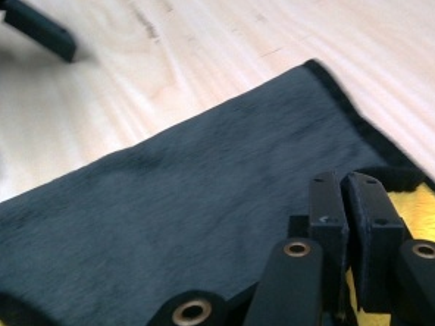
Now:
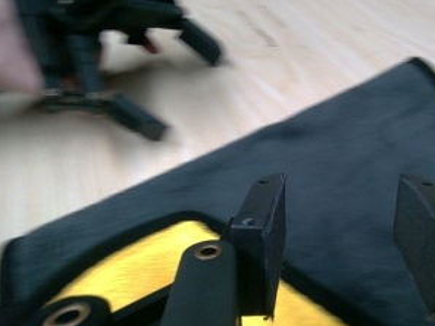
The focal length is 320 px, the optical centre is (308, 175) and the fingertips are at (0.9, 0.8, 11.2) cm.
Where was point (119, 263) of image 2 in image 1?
out of view
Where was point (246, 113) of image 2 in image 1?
[101, 130]
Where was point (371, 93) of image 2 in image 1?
[255, 107]
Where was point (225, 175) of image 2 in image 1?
[46, 225]
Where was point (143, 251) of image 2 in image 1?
out of view
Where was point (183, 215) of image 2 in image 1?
out of view
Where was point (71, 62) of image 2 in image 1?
out of view
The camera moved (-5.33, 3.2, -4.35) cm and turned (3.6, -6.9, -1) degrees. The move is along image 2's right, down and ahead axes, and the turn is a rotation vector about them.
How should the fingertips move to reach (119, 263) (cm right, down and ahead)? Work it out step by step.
In image 1: out of view, so can't triangulate
Estimated depth ≈ 16.2 cm
Right of the camera = (x − centre x) × depth / focal length = (119 − 308) × 16.2 / 320 = -9.6 cm
Down from the camera = (y − centre y) × depth / focal length = (263 − 175) × 16.2 / 320 = 4.5 cm
Offset = (right, down, depth) − fingertips = (-9.6, 4.5, 16.2) − (0.9, 0.8, 11.2) = (-10.5, 3.7, 5.0) cm
Would closing now pinch that exact spot? no
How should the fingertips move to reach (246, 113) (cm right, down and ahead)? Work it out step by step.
In image 1: (101, 130)
Lens distortion: small
With the camera's turn undone = (101, 130) rotated by (-3.6, 6.9, 1) degrees = (154, 150)
Parallax in x = 154 − 246 = -92 px
Pixels from centre = 154 − 308 = -154 px
Depth = (focal length × move right − pixels from centre × move ahead) / parallax = (320 × (-5.33) − (-154) × (-4.35)) / (-92) = (-1705.6 − 669.9) / (-92) = -2375.5 / (-92) = 25.8 cm
Right of the camera = (x − centre x) × depth / focal length = (246 − 308) × 25.8 / 320 = -5.0 cm
Down from the camera = (y − centre y) × depth / focal length = (113 − 175) × 25.8 / 320 = -5.0 cm
Offset = (right, down, depth) − fingertips = (-5.0, -5.0, 25.8) − (0.9, 0.8, 11.2) = (-5.9, -5.8, 14.6) cm
Would closing now pinch that exact spot? no
